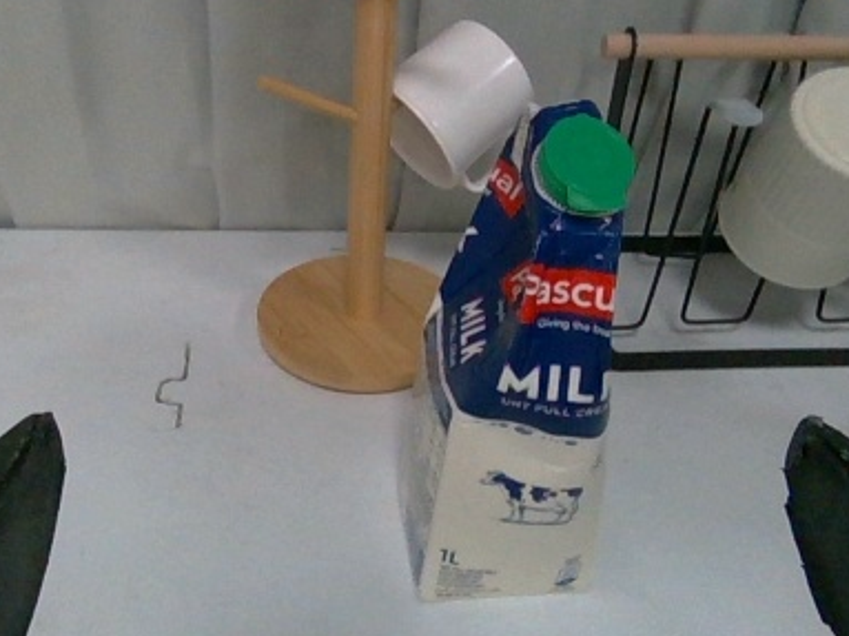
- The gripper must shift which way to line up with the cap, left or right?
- right
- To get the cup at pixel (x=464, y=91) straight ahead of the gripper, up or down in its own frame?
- down
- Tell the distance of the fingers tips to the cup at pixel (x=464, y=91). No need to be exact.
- 38 cm
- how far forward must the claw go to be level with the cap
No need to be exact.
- 18 cm
